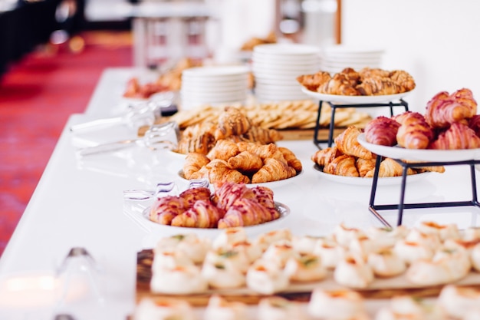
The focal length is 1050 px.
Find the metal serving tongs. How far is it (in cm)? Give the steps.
Position in the image: (148, 140)
Edges: (77, 153), (179, 133)
Apparent span = sqrt((179 - 77)^2 + (153 - 133)^2) = 104 px
Physical span ≈ 24.2 cm
Depth = focal length * physical span / apparent span = 1050 * 24.2 / 104 = 244.3 cm
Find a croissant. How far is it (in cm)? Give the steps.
Position in the image: (245, 214)
Edges: (218, 220), (270, 210)
Apparent span = sqrt((270 - 218)^2 + (220 - 210)^2) = 53 px
Physical span ≈ 8.9 cm
Depth = focal length * physical span / apparent span = 1050 * 8.9 / 53 = 176.3 cm
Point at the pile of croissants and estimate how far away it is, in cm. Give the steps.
Position in the image: (216, 206)
Edges: (150, 211), (274, 203)
Apparent span = sqrt((274 - 150)^2 + (211 - 203)^2) = 124 px
Physical span ≈ 21.4 cm
Depth = focal length * physical span / apparent span = 1050 * 21.4 / 124 = 181.2 cm
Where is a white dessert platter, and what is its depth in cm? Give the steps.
Position in the image: (207, 230)
Edges: (135, 219), (282, 221)
Apparent span = sqrt((282 - 135)^2 + (221 - 219)^2) = 147 px
Physical span ≈ 25.2 cm
Depth = focal length * physical span / apparent span = 1050 * 25.2 / 147 = 180.0 cm
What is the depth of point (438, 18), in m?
2.530
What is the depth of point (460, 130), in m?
1.779
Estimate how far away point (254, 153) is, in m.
2.105
